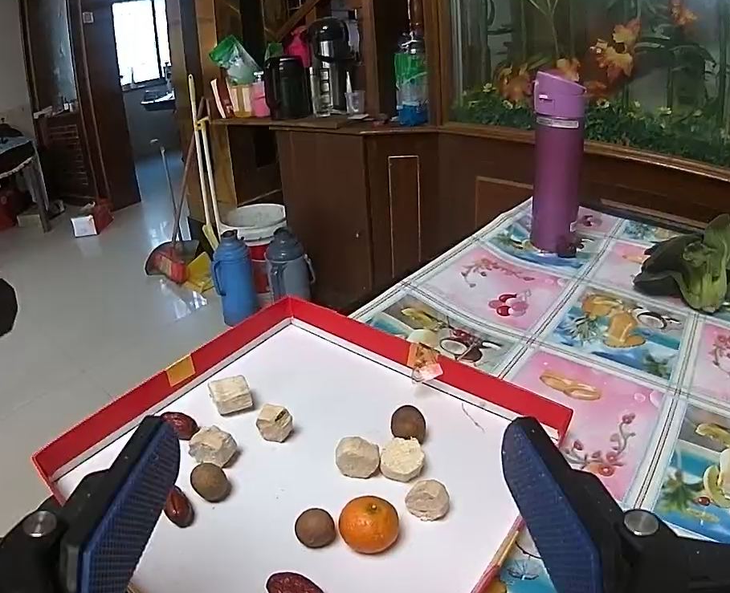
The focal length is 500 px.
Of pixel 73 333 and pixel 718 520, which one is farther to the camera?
pixel 73 333

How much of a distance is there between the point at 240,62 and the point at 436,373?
5.907 feet

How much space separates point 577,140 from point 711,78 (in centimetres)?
93.2

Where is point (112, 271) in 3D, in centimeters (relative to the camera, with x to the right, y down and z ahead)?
(-132.6, -12.8, 236.8)

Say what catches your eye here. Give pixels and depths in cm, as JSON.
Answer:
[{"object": "red tray", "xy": [515, 400], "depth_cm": 33.1}, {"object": "purple flask", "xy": [557, 164], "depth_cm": 54.8}, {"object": "leafy green vegetable", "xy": [700, 268], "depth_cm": 42.9}]

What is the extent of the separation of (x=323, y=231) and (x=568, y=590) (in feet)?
5.808

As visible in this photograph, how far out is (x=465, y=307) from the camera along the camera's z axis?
484mm

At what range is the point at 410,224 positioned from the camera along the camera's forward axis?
167.5cm

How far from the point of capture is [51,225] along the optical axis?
3.122 metres

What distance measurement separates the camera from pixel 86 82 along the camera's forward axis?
2.866m

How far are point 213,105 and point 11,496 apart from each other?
1.683m

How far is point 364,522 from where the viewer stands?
9.32 inches

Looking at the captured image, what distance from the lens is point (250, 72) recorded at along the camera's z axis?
1.767m

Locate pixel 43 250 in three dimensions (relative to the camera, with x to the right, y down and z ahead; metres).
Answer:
(-2.074, -0.291, 2.711)

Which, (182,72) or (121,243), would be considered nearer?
(182,72)

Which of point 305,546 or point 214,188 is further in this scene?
point 214,188

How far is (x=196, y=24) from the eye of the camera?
6.074 feet

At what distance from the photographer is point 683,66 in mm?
1037
